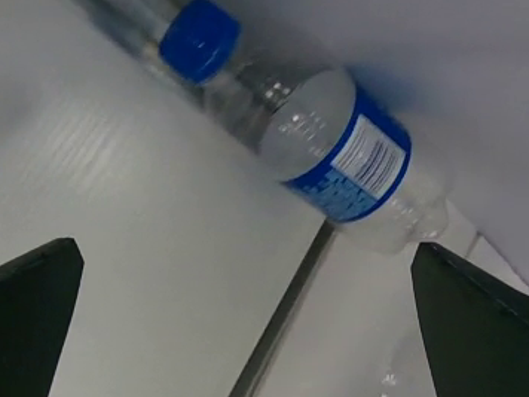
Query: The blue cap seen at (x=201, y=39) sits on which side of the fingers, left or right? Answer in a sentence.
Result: To bring the tool in line with the blue cap seen at (x=201, y=39), nudge it left.
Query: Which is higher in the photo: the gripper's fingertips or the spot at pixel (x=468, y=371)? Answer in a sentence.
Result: The gripper's fingertips are higher in the photo.
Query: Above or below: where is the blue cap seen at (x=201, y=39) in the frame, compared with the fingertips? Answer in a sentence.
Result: In the frame, the blue cap seen at (x=201, y=39) is above the fingertips.
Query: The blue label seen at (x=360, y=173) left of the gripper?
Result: no
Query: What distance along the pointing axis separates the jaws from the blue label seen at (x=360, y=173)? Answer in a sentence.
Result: The remaining forward travel before the fingers are even with the blue label seen at (x=360, y=173) is 0.081m.
